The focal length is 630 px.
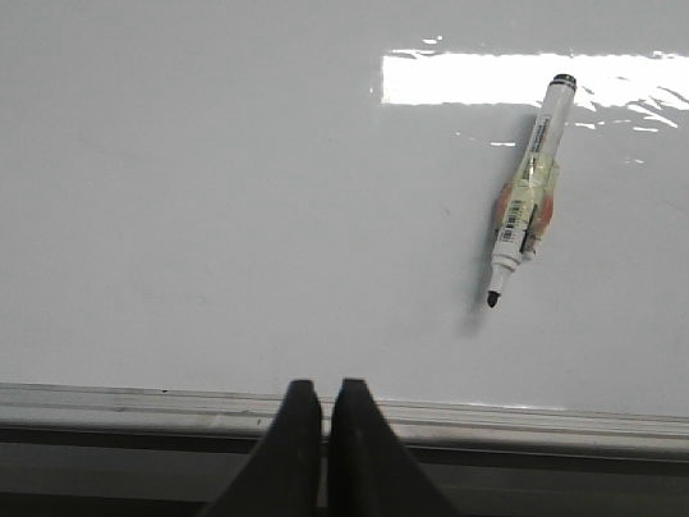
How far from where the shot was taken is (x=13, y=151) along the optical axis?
339 millimetres

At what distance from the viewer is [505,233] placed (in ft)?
1.070

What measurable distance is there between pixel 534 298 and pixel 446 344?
0.055 m

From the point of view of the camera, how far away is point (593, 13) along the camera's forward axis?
0.391 meters

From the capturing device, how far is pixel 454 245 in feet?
1.128

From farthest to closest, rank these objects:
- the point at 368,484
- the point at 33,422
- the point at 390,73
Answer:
the point at 390,73
the point at 33,422
the point at 368,484

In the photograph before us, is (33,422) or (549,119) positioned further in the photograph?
(549,119)

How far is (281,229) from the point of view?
339 mm

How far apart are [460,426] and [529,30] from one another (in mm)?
238

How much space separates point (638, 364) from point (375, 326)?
0.138 meters

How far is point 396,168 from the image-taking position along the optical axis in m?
0.354

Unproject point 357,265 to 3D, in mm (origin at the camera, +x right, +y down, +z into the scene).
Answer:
(7, 4, 337)

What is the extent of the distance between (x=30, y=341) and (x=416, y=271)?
0.654 ft

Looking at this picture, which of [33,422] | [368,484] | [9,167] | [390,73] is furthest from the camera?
[390,73]

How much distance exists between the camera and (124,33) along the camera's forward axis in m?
0.364

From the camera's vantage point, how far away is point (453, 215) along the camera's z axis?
1.142 ft

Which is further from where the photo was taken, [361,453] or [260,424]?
[260,424]

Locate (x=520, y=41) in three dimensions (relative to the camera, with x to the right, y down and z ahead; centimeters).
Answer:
(10.6, -13.0, 38.2)

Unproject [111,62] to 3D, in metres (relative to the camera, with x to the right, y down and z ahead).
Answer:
(-0.133, -0.112, 0.358)

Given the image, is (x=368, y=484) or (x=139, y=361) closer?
(x=368, y=484)

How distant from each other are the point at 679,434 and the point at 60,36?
0.397m

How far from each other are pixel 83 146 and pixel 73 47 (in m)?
0.063

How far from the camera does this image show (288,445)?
0.289 ft
